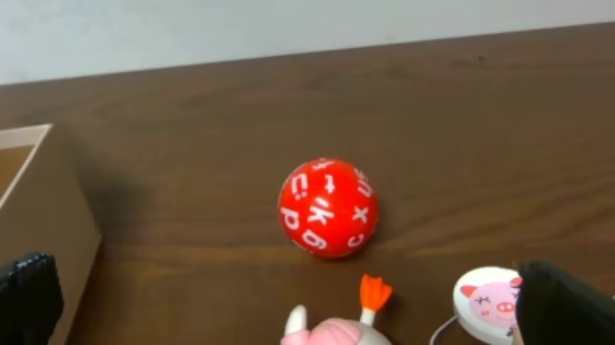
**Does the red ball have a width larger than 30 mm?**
yep

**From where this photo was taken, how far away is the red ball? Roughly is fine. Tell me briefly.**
The red ball is at a depth of 284 mm.

